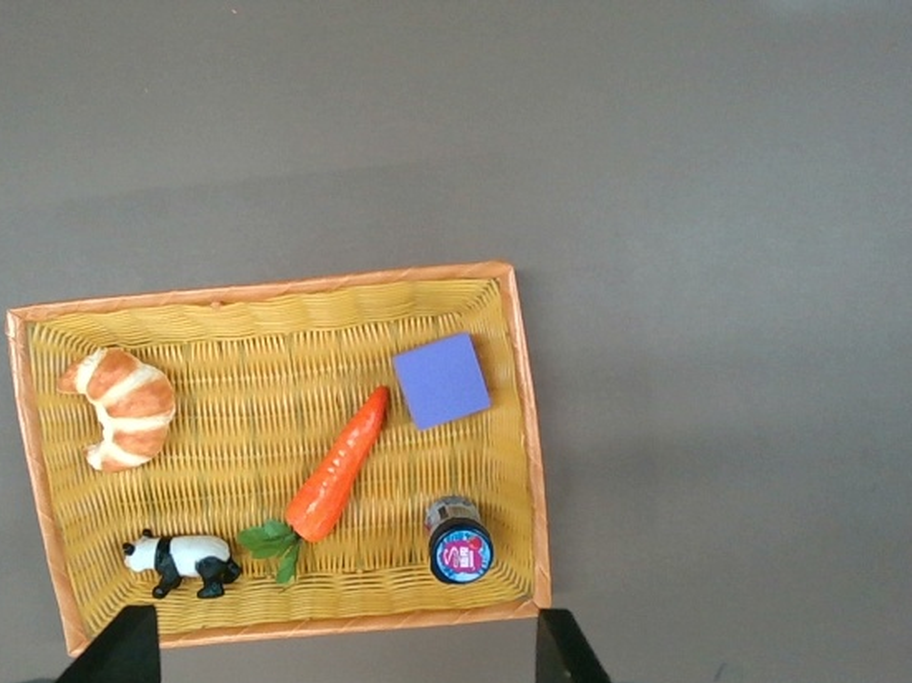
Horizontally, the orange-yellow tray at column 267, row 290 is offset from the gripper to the left.
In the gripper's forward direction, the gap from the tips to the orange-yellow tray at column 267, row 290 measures 335 mm.
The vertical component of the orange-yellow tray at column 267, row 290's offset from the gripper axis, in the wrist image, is 120 mm up.
